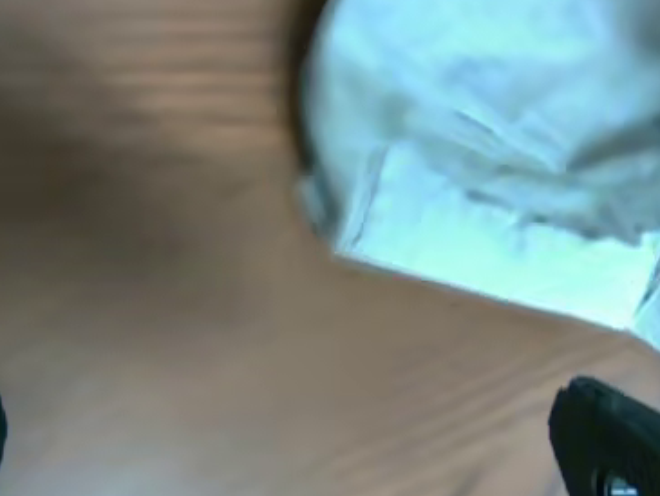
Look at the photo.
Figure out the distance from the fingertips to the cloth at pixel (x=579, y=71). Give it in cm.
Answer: 34.2
